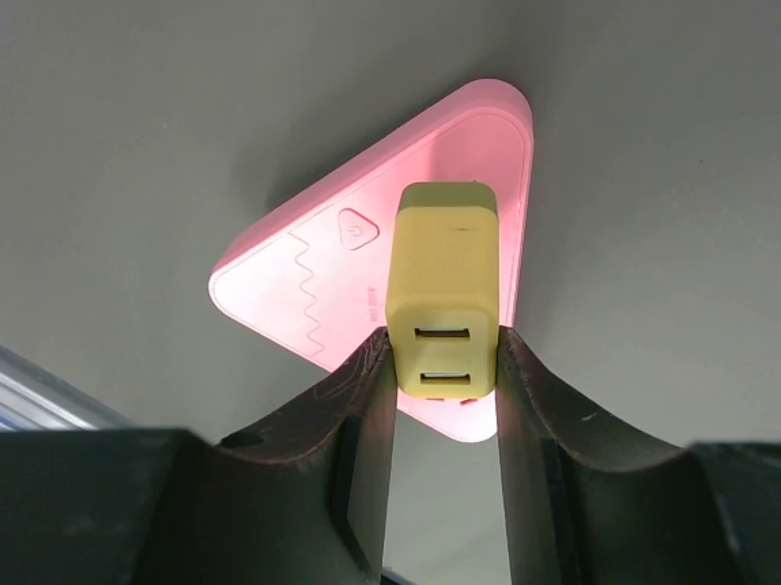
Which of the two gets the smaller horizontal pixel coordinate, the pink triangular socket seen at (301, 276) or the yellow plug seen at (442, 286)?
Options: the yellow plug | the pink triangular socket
the pink triangular socket
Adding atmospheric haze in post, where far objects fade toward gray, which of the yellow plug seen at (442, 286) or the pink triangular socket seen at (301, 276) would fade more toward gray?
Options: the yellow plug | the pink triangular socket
the pink triangular socket
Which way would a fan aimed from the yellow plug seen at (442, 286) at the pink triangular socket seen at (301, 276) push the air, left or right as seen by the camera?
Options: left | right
left
